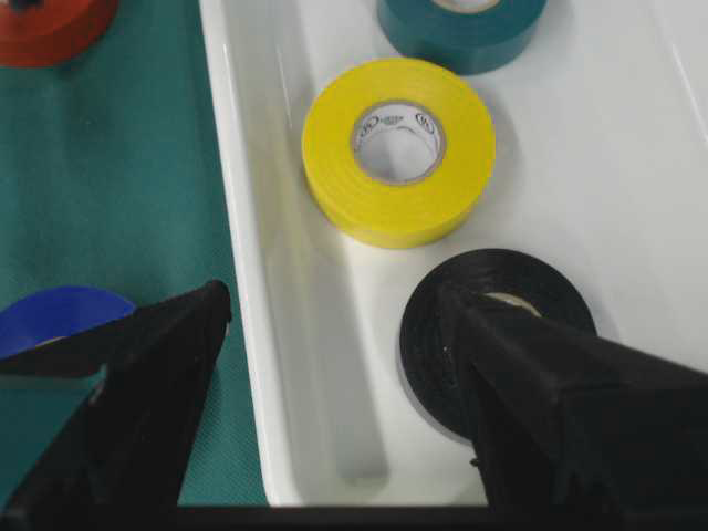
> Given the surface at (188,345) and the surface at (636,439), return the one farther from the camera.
It would be the surface at (188,345).
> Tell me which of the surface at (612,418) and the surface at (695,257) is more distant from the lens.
The surface at (695,257) is farther.
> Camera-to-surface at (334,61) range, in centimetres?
31 centimetres.
